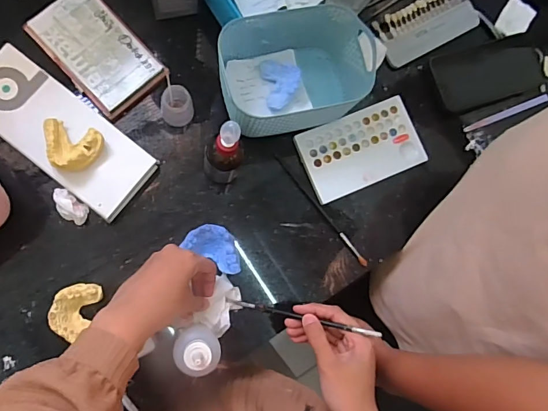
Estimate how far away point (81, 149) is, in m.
0.451
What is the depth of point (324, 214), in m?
0.523
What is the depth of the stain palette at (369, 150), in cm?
54.0
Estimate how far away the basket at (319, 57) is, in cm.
50.3
